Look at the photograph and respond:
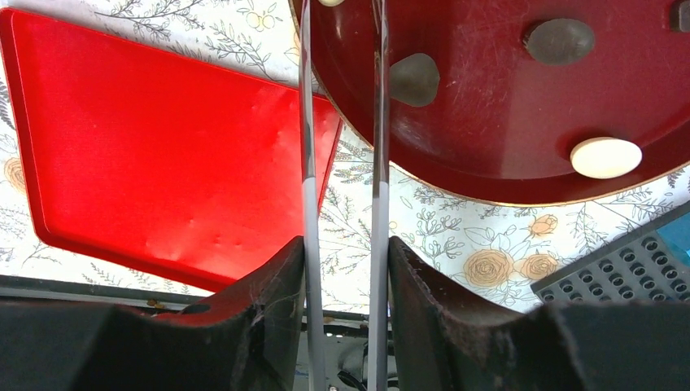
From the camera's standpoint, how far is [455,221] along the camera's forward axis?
0.279m

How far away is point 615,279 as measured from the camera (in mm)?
273

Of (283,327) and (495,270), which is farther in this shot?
(495,270)

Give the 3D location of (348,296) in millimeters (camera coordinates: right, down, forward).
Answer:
(0, 89, 324)

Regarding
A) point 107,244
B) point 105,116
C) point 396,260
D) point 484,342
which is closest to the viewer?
point 484,342

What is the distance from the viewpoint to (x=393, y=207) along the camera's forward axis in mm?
280

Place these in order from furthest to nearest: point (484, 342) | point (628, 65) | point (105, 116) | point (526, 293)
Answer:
1. point (526, 293)
2. point (105, 116)
3. point (628, 65)
4. point (484, 342)

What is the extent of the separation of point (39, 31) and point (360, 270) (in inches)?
11.80

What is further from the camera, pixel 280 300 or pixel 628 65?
pixel 628 65

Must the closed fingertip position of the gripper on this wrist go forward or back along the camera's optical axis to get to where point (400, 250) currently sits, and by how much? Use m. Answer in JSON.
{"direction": "back", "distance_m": 0.029}

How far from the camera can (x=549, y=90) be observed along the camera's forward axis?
8.91 inches

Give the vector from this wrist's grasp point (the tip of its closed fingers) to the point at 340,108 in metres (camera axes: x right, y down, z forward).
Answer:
(-0.004, -0.076, 0.074)

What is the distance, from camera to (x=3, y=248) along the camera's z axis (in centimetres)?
34.6

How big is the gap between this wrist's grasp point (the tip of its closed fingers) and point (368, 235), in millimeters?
146

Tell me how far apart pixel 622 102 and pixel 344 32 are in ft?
0.606

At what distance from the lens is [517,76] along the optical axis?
0.225 metres

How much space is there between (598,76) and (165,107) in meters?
0.298

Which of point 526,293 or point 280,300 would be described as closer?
point 280,300

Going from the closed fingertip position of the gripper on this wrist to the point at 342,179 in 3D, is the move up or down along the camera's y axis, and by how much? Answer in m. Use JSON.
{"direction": "up", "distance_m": 0.034}

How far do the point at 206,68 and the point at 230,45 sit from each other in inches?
0.97

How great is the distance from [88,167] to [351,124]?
0.233 metres

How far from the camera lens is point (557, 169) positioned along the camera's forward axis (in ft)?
0.813

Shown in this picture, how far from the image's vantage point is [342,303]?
32.9cm

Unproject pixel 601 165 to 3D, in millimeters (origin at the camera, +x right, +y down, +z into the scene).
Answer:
(165, -22, 226)

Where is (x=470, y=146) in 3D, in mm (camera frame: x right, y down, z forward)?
(86, -38, 248)

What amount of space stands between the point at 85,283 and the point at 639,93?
49.8cm

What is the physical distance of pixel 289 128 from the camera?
0.851ft
